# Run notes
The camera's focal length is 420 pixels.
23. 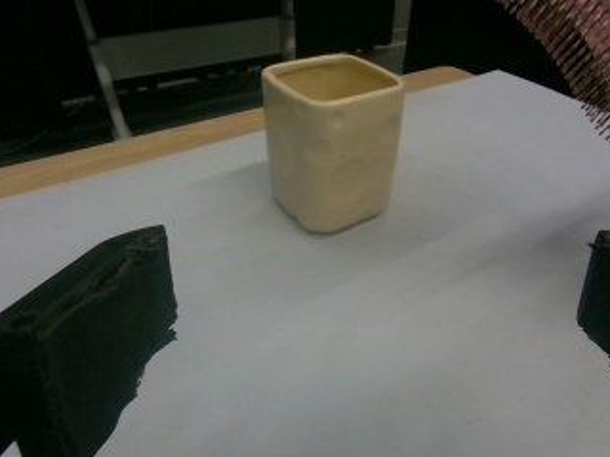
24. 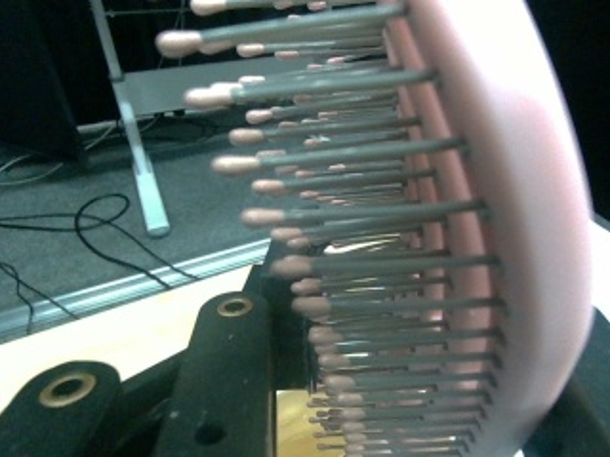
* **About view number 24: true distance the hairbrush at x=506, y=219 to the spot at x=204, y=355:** 1.9 inches
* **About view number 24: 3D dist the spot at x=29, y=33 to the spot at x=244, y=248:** 33.7 inches
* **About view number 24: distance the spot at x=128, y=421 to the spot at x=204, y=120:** 81.2 inches
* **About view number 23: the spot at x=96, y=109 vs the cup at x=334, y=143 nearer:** The cup at x=334, y=143
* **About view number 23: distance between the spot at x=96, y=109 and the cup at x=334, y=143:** 77.9 inches
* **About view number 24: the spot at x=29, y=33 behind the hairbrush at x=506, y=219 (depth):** 46.3 inches
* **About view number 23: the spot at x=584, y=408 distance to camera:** 8.4 inches
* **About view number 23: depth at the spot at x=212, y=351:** 9.8 inches
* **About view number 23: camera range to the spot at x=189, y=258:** 12.2 inches
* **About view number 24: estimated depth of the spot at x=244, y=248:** 53.0 inches
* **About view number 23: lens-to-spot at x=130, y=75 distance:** 63.1 inches
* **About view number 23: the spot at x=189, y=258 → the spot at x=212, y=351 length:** 3.3 inches
